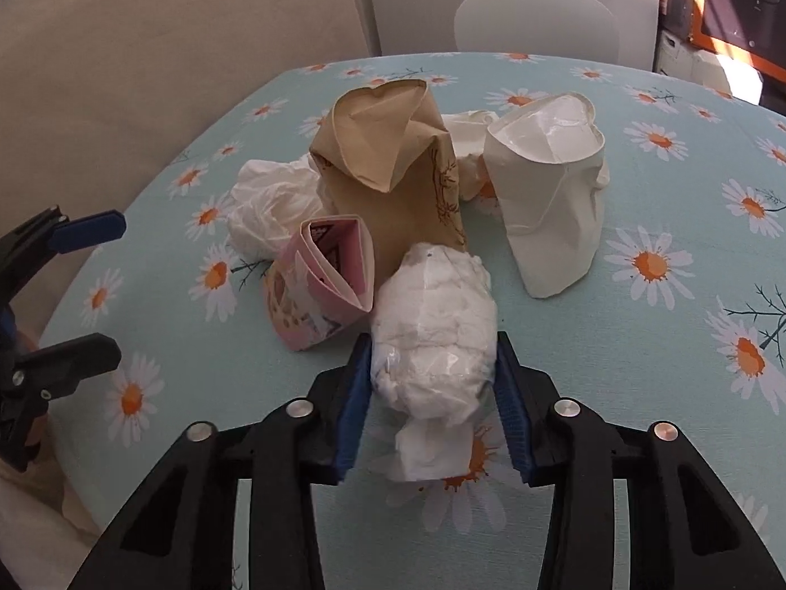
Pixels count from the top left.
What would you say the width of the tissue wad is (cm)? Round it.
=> 4
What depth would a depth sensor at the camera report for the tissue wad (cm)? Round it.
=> 10
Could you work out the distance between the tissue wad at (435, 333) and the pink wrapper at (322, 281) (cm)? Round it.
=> 4
